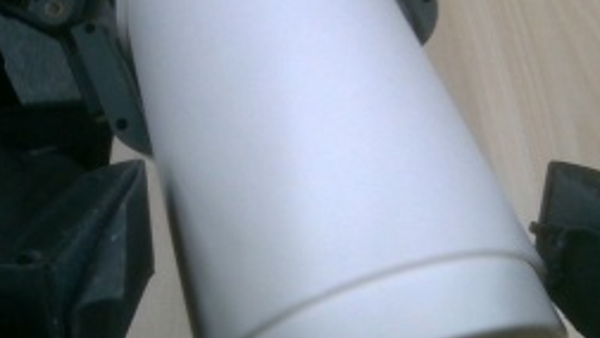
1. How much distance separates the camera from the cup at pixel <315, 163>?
2.8 inches
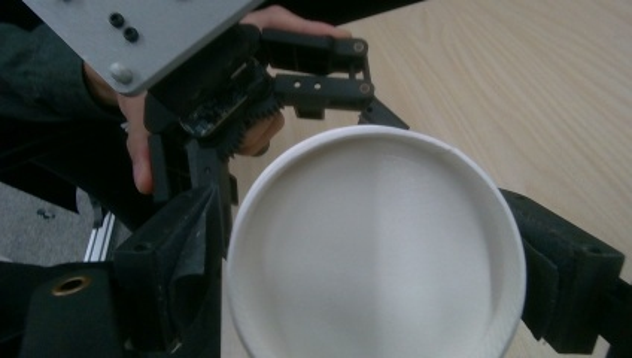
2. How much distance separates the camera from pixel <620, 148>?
9.3 inches
